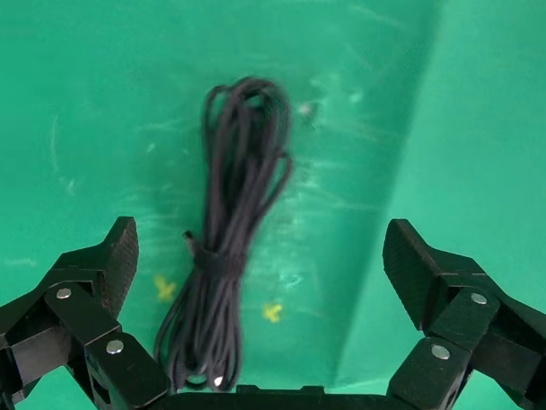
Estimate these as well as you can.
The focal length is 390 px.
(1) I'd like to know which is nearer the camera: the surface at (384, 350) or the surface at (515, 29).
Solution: the surface at (515, 29)
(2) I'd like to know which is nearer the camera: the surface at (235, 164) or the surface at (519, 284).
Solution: the surface at (235, 164)
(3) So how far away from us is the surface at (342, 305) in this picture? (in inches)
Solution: 9.1 inches
